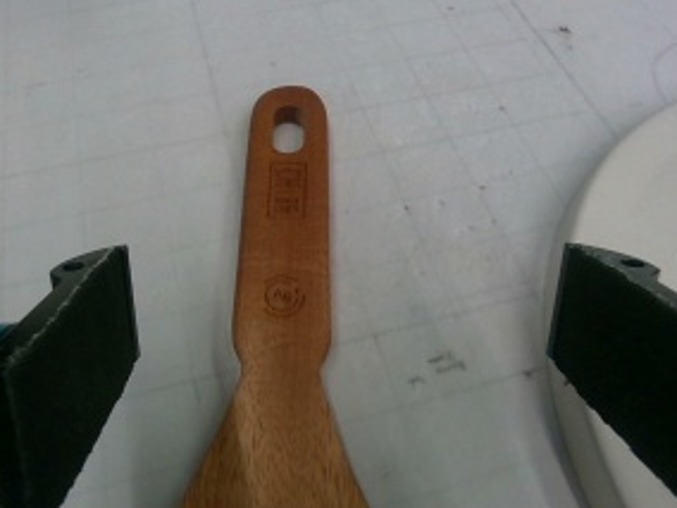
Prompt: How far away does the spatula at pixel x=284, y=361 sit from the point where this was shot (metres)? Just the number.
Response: 0.124

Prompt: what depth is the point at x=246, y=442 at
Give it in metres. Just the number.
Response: 0.114

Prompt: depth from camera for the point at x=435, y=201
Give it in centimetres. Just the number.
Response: 16.1

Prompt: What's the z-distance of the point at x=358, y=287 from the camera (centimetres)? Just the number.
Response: 14.4

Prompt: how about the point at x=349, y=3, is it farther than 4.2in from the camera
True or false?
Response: True.

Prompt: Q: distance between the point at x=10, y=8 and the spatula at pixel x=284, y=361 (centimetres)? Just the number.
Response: 18.5

